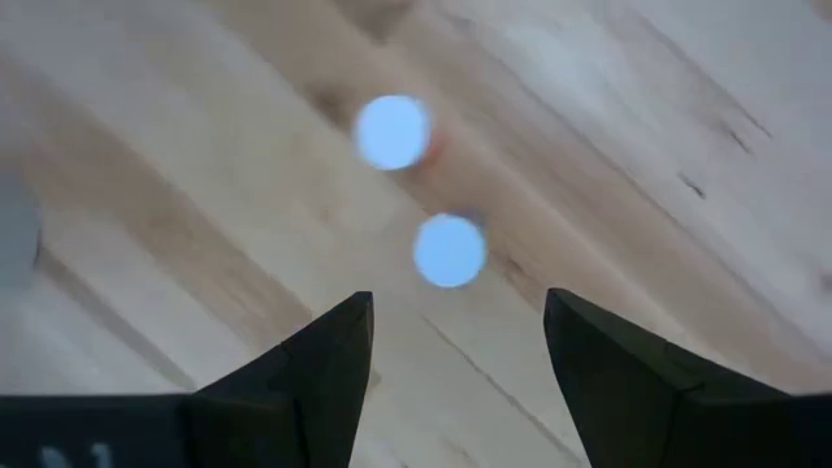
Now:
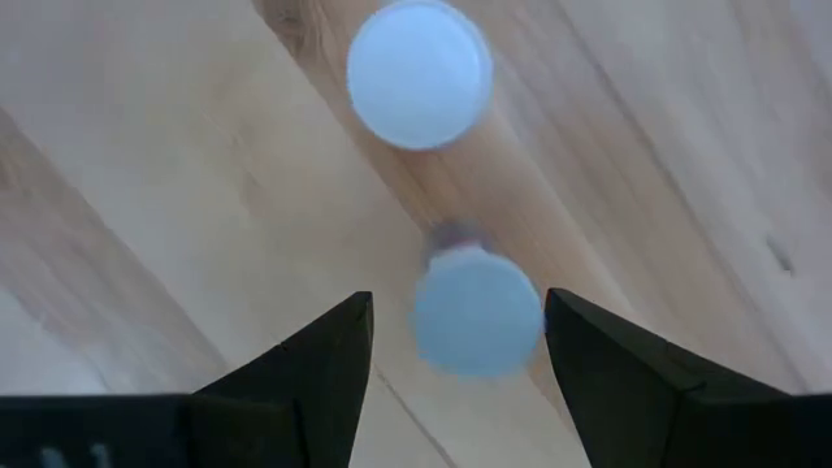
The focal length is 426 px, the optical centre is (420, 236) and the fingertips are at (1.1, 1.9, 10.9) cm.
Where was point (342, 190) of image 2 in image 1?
[381, 205]
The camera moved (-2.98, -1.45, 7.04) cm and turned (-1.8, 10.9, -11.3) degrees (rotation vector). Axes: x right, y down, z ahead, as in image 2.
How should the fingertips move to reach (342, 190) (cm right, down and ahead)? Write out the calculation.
Match in image 1: (381, 205)
Lens distortion: small
With the camera's turn undone = (381, 205) rotated by (1.8, -10.9, 11.3) degrees = (306, 175)
Shift in x = 306 − 342 = -36 px
Pixels from centre = 306 − 420 = -114 px
Depth = (focal length × move right − pixels from centre × move ahead) / shift = (426 × (-2.98) − (-114) × 7.04) / (-36) = (-1269.48 − (-802.56)) / (-36) = -466.92 / (-36) = 13.0 cm
Right of the camera = (x − centre x) × depth / focal length = (342 − 420) × 13.0 / 426 = -2.4 cm
Down from the camera = (y − centre y) × depth / focal length = (190 − 236) × 13.0 / 426 = -1.4 cm
From the fingertips = (right, down, depth) − fingertips = (-2.4, -1.4, 13.0) − (1.1, 1.9, 10.9) = (-3.5, -3.3, 2.1) cm
If I closed now, would that point be between the fingertips? no
